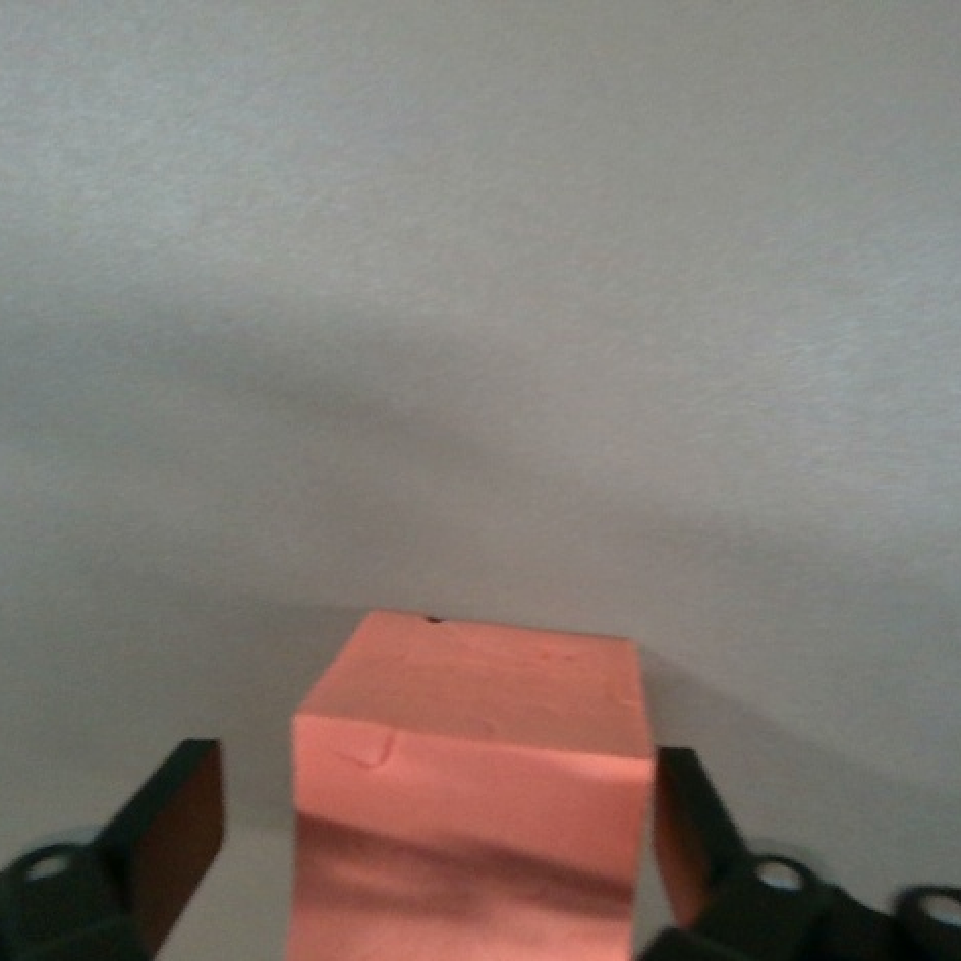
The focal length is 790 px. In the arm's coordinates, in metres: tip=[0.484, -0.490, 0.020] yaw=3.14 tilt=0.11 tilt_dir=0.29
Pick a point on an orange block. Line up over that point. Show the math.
Orange block: at (465, 805)
Where the gripper would land: (439, 795)
Gap right in the image ≈ 0.010 m
Gap up in the image ≈ 0.015 m
Image right, in the arm's axes = (cos(yaw), sin(yaw)) = (cos(3.14), sin(3.14)) = (-1.000, 0.002)
Image up, in the arm's axes = (-sin(yaw), cos(yaw)) = (-0.002, -1.000)
Move = gap right × image right + gap up × image up = 0.010 × (-1.000, 0.002) + 0.015 × (-0.002, -1.000) = (-0.010, -0.015) m
Goal = tip + move = (0.484, -0.490) + (-0.010, -0.015) = (0.474, -0.505) m
Distance to move = √((-0.010)² + (-0.015)²) = 0.018 m
Lined up before the move (within 0.02 m)? 0.018 < 0.02, so yes
